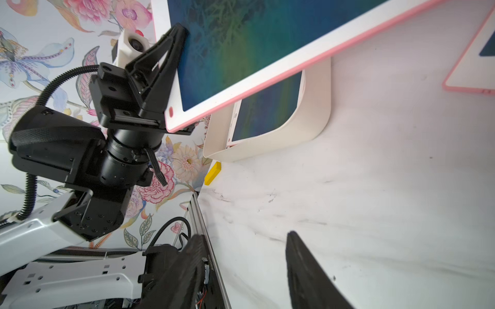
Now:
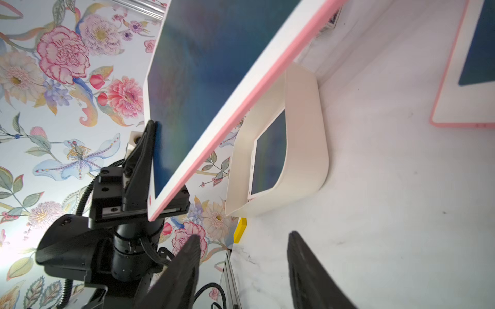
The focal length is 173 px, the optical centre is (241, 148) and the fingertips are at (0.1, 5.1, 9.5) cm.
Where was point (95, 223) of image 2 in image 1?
[109, 121]
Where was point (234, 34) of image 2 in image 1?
out of view
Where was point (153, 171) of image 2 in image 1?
[178, 82]
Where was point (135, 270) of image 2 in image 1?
[126, 179]
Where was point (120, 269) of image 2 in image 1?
[110, 175]
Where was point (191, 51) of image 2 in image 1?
out of view
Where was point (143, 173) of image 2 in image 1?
[166, 81]
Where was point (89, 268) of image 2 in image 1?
[77, 167]
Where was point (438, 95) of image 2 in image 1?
[456, 63]
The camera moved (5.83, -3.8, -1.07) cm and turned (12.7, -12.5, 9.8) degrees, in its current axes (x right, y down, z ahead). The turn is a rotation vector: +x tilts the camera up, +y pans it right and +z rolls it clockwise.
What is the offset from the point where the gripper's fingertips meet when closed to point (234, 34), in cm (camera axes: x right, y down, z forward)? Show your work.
Match in image 1: out of view, so can't triangulate
Depth ≈ 8.8 cm
Right of the camera ≈ -0.4 cm
Down from the camera ≈ -5.4 cm
From the fingertips = (right, down, depth) - fingertips = (-0.4, -5.4, 8.8) - (0.1, 5.1, 9.5) = (-0.5, -10.5, -0.7) cm
Between the fingers? no
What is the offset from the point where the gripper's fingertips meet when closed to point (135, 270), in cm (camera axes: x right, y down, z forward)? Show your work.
Match in image 1: (126, 179)
Lens distortion: small
Corrected for the turn = (126, 179) rotated by (-12.7, 12.5, -9.8) degrees = (178, 231)
Parallax in x = 178 - 135 = 43 px
Pixels from centre = 178 - 241 = -63 px
Depth = (focal length · move right - pixels from centre · move ahead) / parallax = (173 · 5.83 - (-63) · (-1.07)) / 43 = (1008.59 - 67.41) / 43 = 941.18 / 43 = 21.9 cm
Right of the camera ≈ -13.5 cm
Down from the camera ≈ 14.4 cm
From the fingertips = (right, down, depth) - fingertips = (-13.5, 14.4, 21.9) - (0.1, 5.1, 9.5) = (-13.6, 9.3, 12.4) cm
Between the fingers? no
